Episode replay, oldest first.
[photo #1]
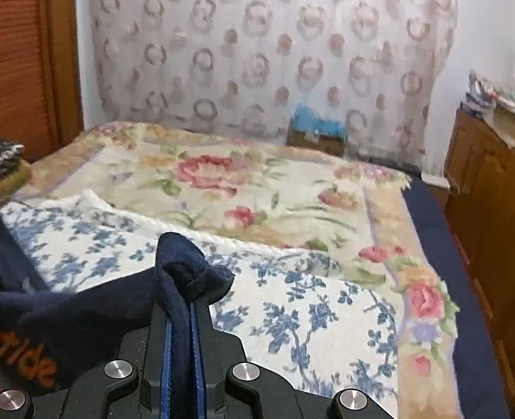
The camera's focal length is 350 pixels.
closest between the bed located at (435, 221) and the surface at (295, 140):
the bed located at (435, 221)
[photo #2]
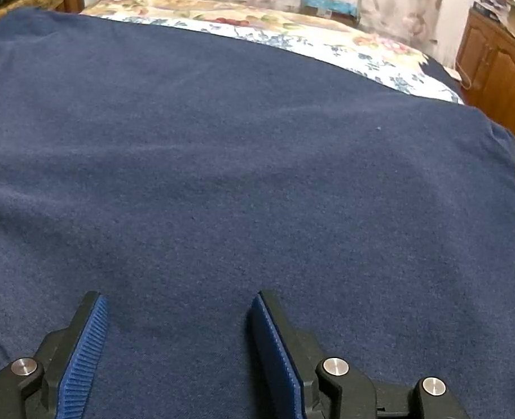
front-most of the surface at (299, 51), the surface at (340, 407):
the surface at (340, 407)
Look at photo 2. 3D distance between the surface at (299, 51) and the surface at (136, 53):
0.16 m
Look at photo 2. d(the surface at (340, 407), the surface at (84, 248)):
0.11 m
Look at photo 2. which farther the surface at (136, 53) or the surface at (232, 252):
the surface at (136, 53)
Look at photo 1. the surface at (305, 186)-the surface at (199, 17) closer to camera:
the surface at (305, 186)
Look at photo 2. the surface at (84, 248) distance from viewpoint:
0.12 m
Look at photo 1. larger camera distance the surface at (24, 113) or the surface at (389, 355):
the surface at (24, 113)
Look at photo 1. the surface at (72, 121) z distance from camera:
2.12 m
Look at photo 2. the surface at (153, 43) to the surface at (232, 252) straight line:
0.24 m
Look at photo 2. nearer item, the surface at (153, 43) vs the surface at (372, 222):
the surface at (372, 222)
